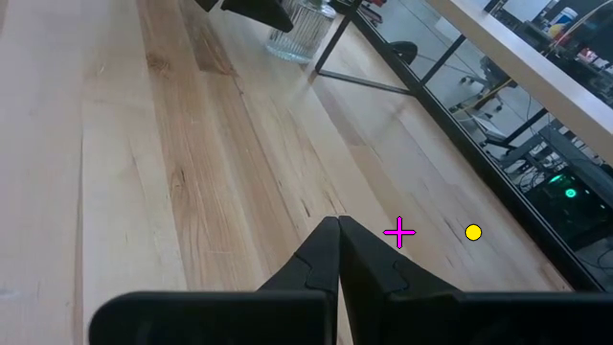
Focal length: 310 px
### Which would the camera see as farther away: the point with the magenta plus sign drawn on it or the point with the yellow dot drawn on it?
The point with the yellow dot drawn on it

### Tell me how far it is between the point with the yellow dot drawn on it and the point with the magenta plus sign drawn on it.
11.2 cm

